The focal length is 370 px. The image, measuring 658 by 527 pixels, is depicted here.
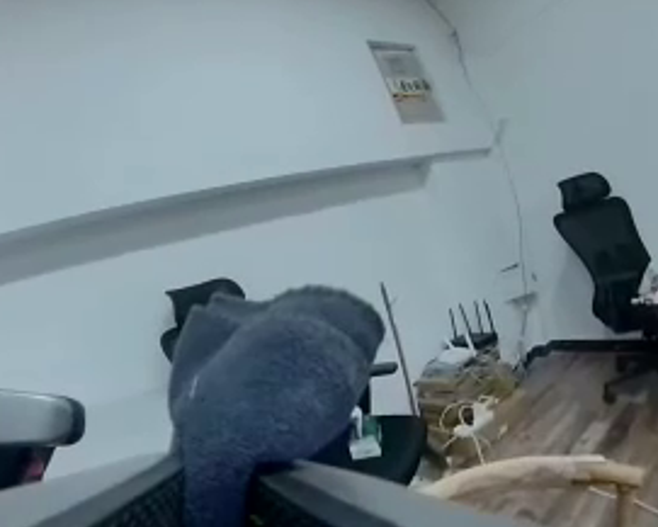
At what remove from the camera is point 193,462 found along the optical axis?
3.34 inches

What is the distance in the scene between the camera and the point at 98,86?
1.188 m

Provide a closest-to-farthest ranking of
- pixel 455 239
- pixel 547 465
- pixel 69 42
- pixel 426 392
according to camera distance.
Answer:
pixel 547 465 < pixel 69 42 < pixel 426 392 < pixel 455 239

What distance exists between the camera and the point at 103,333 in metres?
1.179

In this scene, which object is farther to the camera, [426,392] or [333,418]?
[426,392]

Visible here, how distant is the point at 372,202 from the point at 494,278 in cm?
102.8

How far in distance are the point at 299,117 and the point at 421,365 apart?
1.434 meters

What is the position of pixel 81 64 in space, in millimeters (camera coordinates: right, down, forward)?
(-953, -844, 1163)

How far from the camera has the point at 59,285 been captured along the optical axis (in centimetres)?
111.3

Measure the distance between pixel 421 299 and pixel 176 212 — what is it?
1385 mm

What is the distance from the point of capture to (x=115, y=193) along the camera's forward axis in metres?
1.165

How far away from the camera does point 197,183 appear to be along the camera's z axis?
4.418 ft

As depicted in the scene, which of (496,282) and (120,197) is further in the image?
(496,282)

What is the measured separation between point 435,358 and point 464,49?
212.3 centimetres

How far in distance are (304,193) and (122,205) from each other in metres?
0.860

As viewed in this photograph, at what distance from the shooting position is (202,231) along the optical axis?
1.455 meters

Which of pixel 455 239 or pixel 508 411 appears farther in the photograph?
pixel 455 239

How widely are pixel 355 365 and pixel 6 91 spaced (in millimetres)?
1655

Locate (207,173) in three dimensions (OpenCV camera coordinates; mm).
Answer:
(-468, -364, 1376)

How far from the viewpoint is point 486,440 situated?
5.394 feet

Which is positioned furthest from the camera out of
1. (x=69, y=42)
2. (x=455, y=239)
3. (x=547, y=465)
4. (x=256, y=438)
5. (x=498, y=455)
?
(x=455, y=239)

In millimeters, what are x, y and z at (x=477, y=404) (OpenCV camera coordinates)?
(743, 667, 1744)

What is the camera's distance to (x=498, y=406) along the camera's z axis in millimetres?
1792
